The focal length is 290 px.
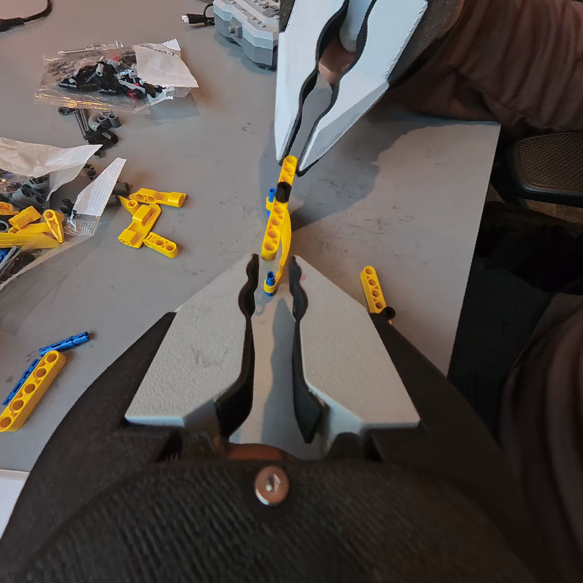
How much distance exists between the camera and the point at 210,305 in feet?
0.315

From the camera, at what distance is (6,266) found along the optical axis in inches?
6.32

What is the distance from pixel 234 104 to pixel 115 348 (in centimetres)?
23.7

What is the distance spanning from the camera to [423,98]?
271mm

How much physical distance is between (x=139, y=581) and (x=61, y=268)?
19.1 cm

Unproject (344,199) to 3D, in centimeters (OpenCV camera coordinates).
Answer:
(4.1, -7.3, 22.6)

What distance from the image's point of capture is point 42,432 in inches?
5.36

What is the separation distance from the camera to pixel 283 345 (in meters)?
0.170

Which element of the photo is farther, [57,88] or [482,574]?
[57,88]

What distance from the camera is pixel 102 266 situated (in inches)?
6.99

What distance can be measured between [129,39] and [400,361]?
1.353 ft

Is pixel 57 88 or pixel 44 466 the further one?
pixel 57 88

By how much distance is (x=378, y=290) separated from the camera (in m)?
0.185

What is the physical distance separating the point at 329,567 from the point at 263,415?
0.376ft

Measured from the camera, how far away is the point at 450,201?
0.237 m

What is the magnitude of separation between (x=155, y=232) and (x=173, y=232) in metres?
0.011

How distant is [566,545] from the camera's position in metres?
0.199

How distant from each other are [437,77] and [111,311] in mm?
324

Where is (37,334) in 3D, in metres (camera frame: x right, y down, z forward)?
(-0.144, 0.024, 0.155)

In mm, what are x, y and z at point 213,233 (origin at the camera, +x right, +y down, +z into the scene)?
(-55, -41, 198)
